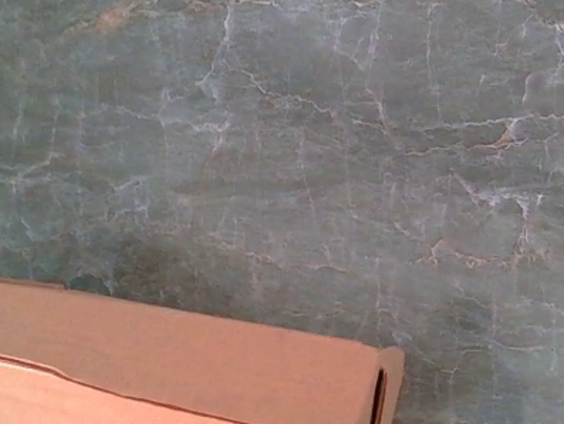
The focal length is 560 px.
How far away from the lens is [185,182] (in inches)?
10.10

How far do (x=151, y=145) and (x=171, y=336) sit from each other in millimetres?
154

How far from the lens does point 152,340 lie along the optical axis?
12.7 cm

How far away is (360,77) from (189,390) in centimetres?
16.5

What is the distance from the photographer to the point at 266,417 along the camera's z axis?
10.9cm

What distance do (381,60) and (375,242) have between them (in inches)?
3.11

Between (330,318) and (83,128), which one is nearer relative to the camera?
(330,318)

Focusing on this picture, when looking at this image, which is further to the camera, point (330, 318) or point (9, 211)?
point (9, 211)

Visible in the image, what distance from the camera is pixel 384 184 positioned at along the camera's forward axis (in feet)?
0.75

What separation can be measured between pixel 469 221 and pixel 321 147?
0.229ft

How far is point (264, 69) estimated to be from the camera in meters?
0.26

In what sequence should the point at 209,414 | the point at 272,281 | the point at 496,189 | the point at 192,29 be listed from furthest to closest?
the point at 192,29, the point at 272,281, the point at 496,189, the point at 209,414

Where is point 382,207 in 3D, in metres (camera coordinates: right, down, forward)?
(0.042, -0.002, 0.227)

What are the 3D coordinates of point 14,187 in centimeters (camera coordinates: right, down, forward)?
(-12.8, -1.1, 28.4)

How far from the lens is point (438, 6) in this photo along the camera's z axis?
237mm

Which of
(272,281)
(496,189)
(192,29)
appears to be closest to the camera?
(496,189)

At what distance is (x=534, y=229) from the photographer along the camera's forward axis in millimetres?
207

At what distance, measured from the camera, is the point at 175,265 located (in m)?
0.25

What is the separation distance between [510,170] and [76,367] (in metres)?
0.17

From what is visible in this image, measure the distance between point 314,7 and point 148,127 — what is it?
0.09 metres

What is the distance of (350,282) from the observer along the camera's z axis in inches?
8.84

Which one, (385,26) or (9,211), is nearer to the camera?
(385,26)

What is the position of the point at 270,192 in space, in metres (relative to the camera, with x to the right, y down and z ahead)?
(-0.004, -0.008, 0.243)
